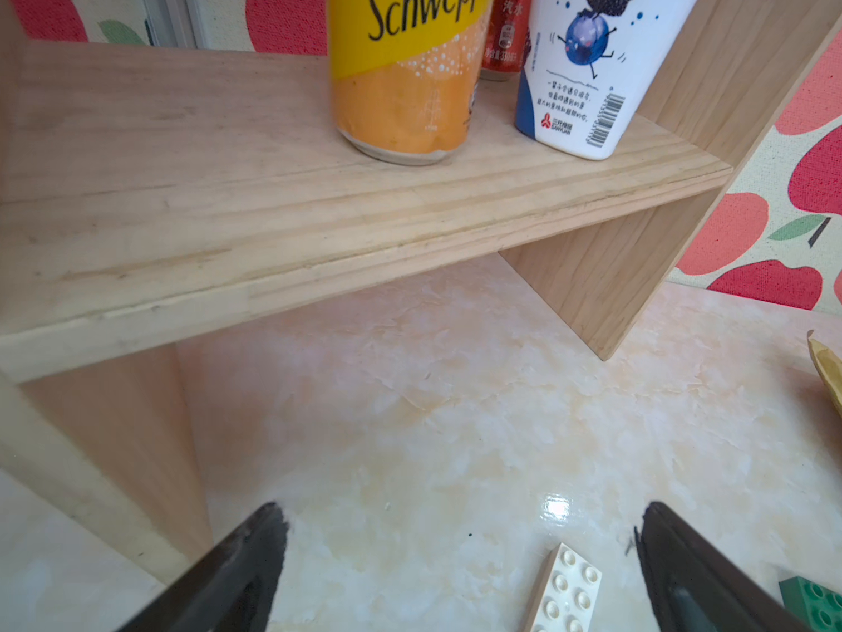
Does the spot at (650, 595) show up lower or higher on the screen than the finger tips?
In the shot, the spot at (650, 595) appears lower than the finger tips.
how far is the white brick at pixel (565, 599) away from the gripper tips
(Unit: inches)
Something like 7.9 in.
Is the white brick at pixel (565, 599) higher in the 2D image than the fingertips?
No.
